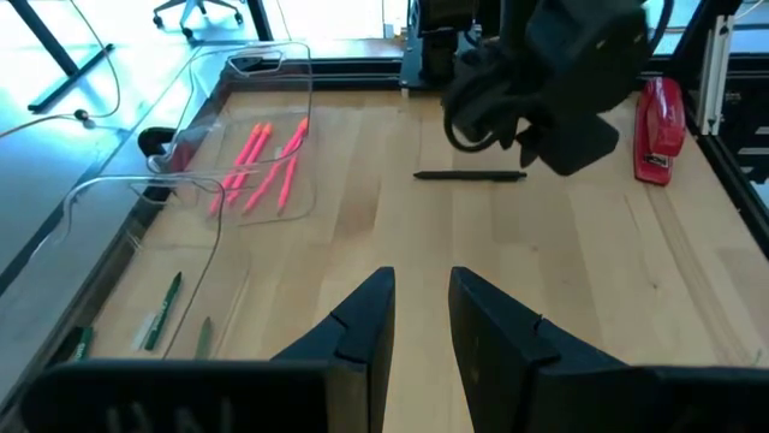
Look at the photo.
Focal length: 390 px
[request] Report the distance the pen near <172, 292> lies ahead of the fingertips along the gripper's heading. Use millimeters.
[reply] 277 mm
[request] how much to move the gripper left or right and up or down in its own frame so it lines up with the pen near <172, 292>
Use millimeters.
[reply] 250 mm to the left; 166 mm down
